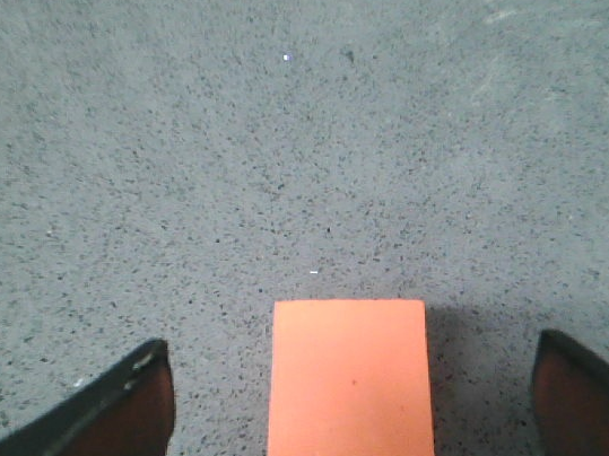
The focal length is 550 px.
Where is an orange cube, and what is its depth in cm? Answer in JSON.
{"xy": [350, 413], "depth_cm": 19.9}
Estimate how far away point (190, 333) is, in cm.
27.6
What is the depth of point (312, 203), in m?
0.31
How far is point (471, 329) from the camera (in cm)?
27.9
